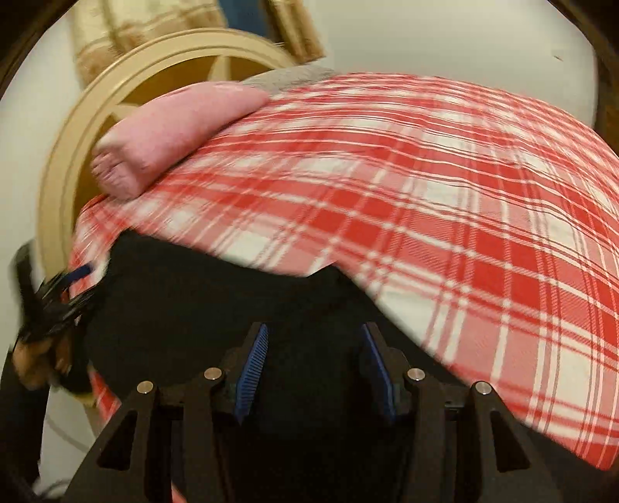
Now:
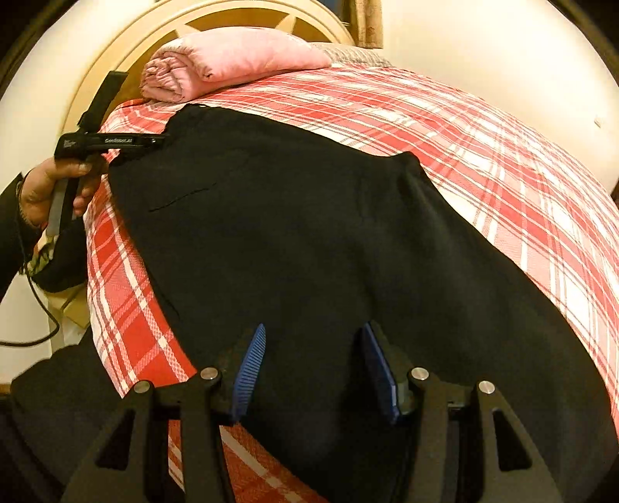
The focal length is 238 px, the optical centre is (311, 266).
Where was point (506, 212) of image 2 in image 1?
[480, 279]
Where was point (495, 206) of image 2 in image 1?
[465, 275]
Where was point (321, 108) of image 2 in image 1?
[251, 186]
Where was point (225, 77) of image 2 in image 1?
[162, 164]
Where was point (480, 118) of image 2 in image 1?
[439, 109]
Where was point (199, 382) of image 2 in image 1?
on the gripper
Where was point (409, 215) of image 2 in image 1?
[325, 383]
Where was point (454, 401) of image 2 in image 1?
on the gripper
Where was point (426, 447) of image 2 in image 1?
on the gripper
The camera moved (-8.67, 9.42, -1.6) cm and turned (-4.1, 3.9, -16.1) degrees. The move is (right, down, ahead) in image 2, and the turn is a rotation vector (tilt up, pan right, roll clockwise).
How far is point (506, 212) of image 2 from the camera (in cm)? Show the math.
Same point in image 1: (480, 279)
Lens distortion: too large to triangulate
Estimated depth ≈ 18.8 cm
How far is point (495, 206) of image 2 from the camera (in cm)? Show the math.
Same point in image 1: (465, 275)
Lens distortion: too large to triangulate
Estimated depth ≈ 19.3 cm
